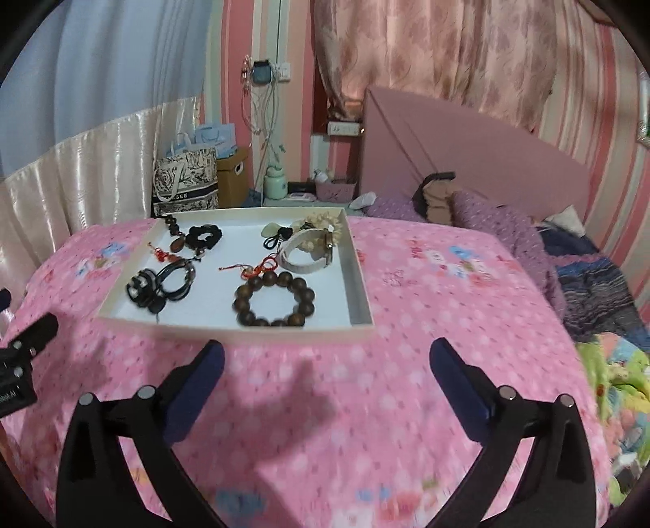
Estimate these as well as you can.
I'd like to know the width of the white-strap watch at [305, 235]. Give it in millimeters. 70
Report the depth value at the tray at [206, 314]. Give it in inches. 10.7
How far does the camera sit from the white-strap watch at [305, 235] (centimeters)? 35.4
